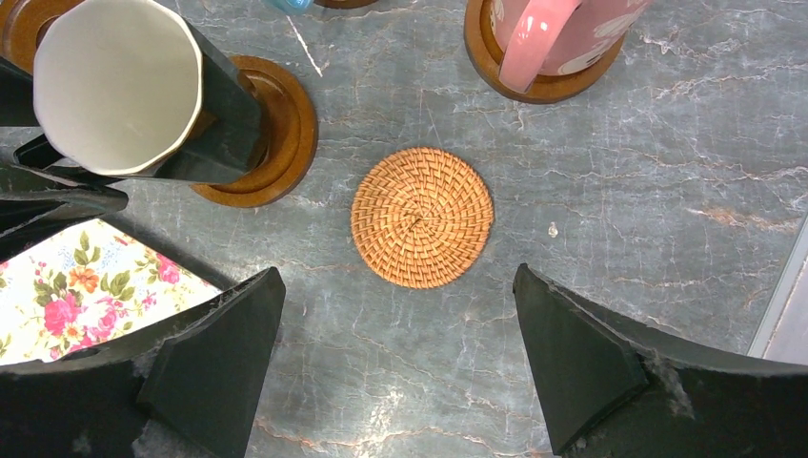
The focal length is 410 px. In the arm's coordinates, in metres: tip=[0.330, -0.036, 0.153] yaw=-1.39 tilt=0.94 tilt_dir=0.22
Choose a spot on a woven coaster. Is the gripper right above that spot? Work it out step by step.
Woven coaster: pixel (422, 212)
Where the gripper would land: (411, 265)
Error right in the image ≈ 0.008 m
Error up in the image ≈ 0.036 m
Image right, in the arm's axes = (cos(yaw), sin(yaw)) = (cos(-1.39), sin(-1.39)) = (0.180, -0.984)
Image up, in the arm's axes = (-sin(yaw), cos(yaw)) = (0.984, 0.180)
Move = error right × image right + error up × image up = 0.008 × (0.180, -0.984) + 0.036 × (0.984, 0.180) = (0.037, -0.001) m
New position = tip + move = (0.330, -0.036) + (0.037, -0.001) = (0.367, -0.037) m
Distance to move = √(0.037² + (-0.001)²) = 0.037 m
Lined up (within 0.02 m)? 0.037 ≥ 0.02, so no
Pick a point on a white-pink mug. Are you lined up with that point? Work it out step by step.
White-pink mug: pixel (554, 33)
Where the gripper would land: (411, 265)
Error right in the image ≈ 0.065 m
Error up in the image ≈ 0.102 m
Image right, in the arm's axes = (cos(yaw), sin(yaw)) = (cos(-1.39), sin(-1.39)) = (0.180, -0.984)
Image up, in the arm's axes = (-sin(yaw), cos(yaw)) = (0.984, 0.180)
Move = error right × image right + error up × image up = 0.065 × (0.180, -0.984) + 0.102 × (0.984, 0.180) = (0.112, -0.046) m
New position = tip + move = (0.330, -0.036) + (0.112, -0.046) = (0.442, -0.082) m
Distance to move = √(0.112² + (-0.046)²) = 0.121 m
Lined up (within 0.02 m)? 0.121 ≥ 0.02, so no
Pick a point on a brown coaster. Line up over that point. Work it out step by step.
Brown coaster: pixel (554, 88)
Where the gripper would land: (411, 265)
Error right in the image ≈ 0.097 m
Error up in the image ≈ 0.119 m
Image right, in the arm's axes = (cos(yaw), sin(yaw)) = (cos(-1.39), sin(-1.39)) = (0.180, -0.984)
Image up, in the arm's axes = (-sin(yaw), cos(yaw)) = (0.984, 0.180)
Move = error right × image right + error up × image up = 0.097 × (0.180, -0.984) + 0.119 × (0.984, 0.180) = (0.135, -0.074) m
New position = tip + move = (0.330, -0.036) + (0.135, -0.074) = (0.465, -0.110) m
Distance to move = √(0.135² + (-0.074)²) = 0.154 m
Lined up to begin with (within 0.02 m)? 0.154 ≥ 0.02, so no
